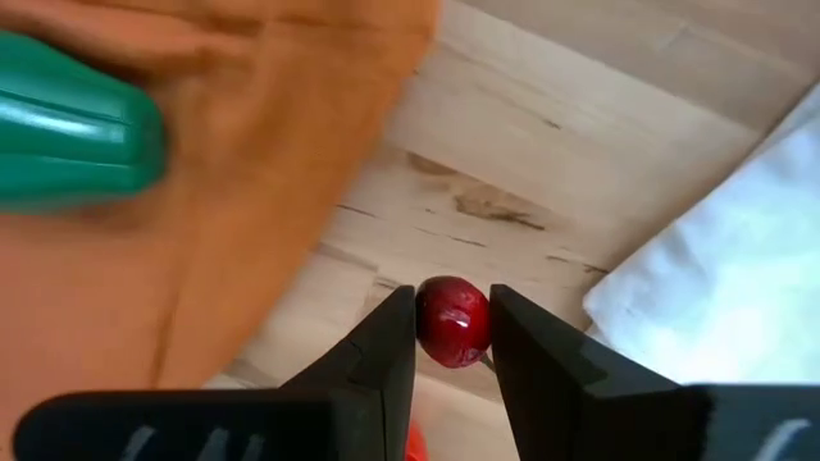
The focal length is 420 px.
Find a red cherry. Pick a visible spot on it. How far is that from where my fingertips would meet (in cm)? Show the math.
Where the fingertips would meet: at (459, 302), depth ≈ 10.9 cm
Red cherry: at (451, 302), depth ≈ 10.0 cm
Ahead = object depth − fingertip depth = 10.0 − 10.9 = -0.9 cm
Right of the fingertips ≈ -0.3 cm
Down from the fingertips ≈ -0.1 cm
Straight-line distance = √(ahead² + right² + down²) = √((-0.9)² + (-0.3)² + (-0.1)²) = 1.0 cm
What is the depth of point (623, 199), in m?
0.129
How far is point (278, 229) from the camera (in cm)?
14.3
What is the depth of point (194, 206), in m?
0.143
